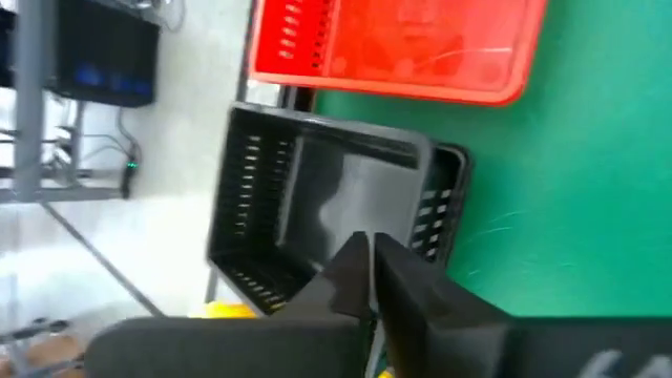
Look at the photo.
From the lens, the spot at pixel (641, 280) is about 152 millimeters away.
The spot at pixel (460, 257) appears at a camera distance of 198 millimeters.
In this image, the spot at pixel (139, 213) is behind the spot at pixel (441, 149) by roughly 1927 millimeters.
